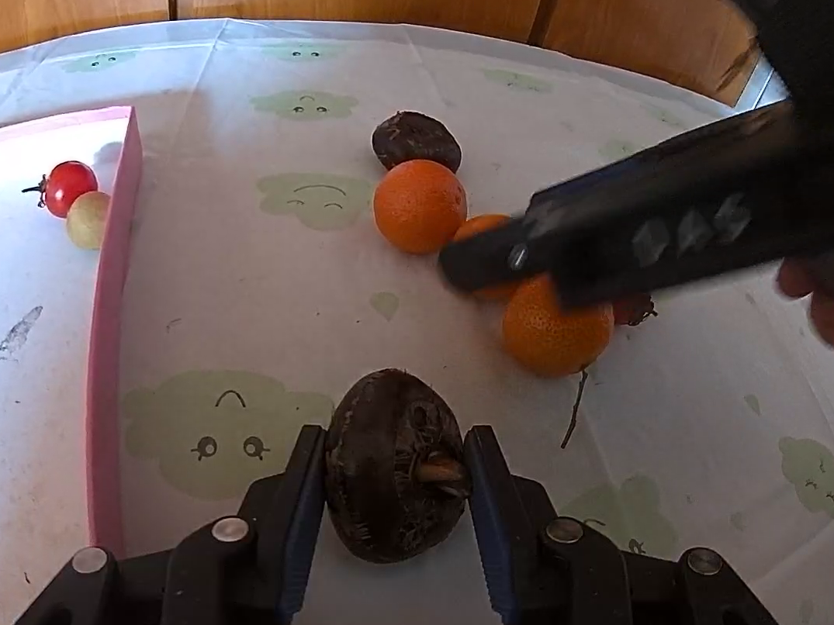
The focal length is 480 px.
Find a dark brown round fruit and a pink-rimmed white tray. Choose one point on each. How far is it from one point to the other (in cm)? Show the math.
Dark brown round fruit: at (408, 135), depth ≈ 22.9 cm
Pink-rimmed white tray: at (12, 453), depth ≈ 10.9 cm
Difference in the image plane ≈ 18.5 cm
Depth difference = 22.9 − 10.9 = 12.0 cm
Straight-line distance = √(difference in the image plane² + depth difference²) = √(18.5² + 12.0²) = 22.1 cm
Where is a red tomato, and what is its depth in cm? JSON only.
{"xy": [68, 180], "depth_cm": 16.2}
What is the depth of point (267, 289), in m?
0.177
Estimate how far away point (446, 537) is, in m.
0.116
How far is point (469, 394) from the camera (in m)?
0.163
